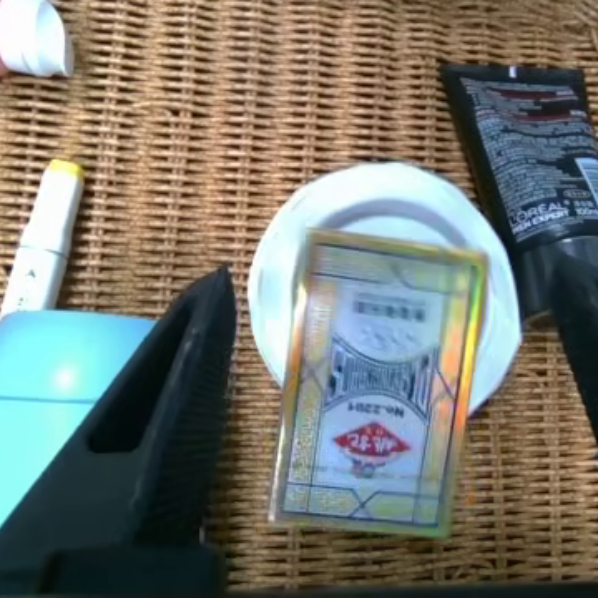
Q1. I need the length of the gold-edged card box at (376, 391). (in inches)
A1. Maybe 3.7 inches.

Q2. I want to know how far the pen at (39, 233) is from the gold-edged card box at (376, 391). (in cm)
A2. The distance is about 13.8 centimetres.

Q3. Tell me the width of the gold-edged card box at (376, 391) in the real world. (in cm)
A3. It's about 6.2 centimetres across.

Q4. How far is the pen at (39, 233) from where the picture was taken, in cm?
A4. The depth is 19.9 centimetres.

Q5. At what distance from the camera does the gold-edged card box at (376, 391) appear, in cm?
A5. It's about 17.6 centimetres away.

